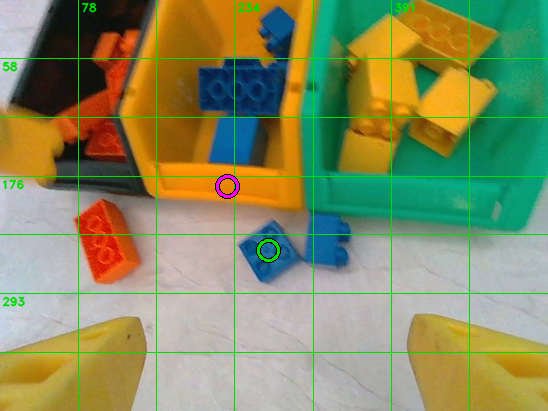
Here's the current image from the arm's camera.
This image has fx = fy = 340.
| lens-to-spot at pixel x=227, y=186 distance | 22.8 centimeters. |
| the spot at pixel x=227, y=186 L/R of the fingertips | Left. |
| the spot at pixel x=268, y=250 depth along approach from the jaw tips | 12.4 centimeters. |
